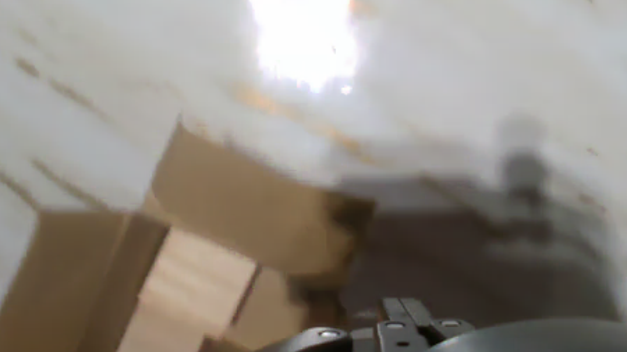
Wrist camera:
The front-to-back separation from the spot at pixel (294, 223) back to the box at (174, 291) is 10.1 cm.
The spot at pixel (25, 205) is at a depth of 47.0 cm.
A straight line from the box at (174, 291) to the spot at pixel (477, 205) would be 22.4 cm long.
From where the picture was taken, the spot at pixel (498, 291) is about 47.0 cm away.
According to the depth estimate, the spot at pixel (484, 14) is 45.0 cm from the camera.
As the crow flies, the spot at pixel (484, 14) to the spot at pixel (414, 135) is 9.8 cm.
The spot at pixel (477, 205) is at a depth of 46.4 cm.
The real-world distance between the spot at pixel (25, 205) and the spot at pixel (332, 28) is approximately 26.4 cm.
